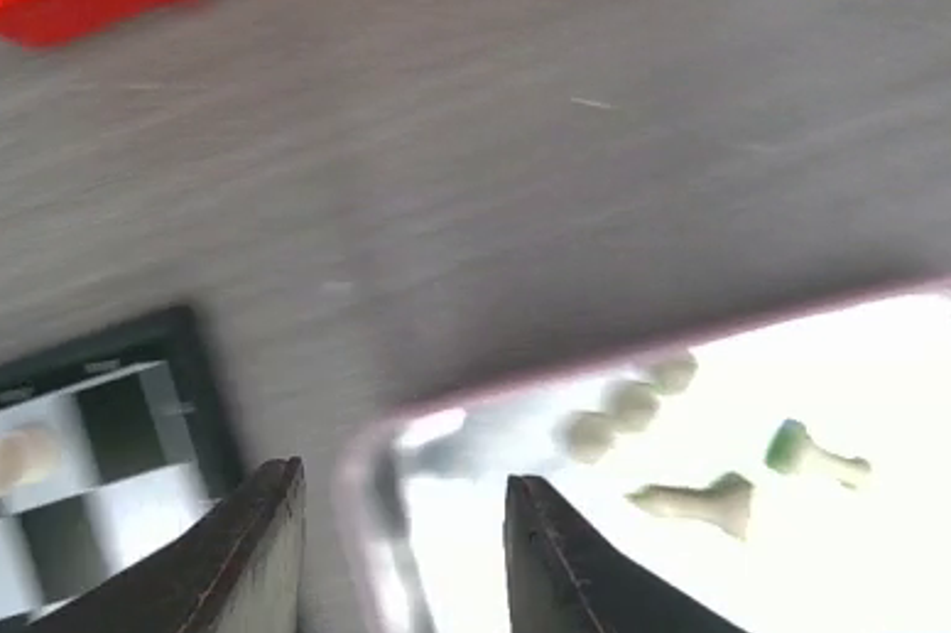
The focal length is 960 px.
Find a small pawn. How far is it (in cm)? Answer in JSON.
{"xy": [792, 452], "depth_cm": 28.2}
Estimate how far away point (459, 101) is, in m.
0.292
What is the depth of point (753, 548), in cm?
28.5
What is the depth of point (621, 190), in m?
0.287
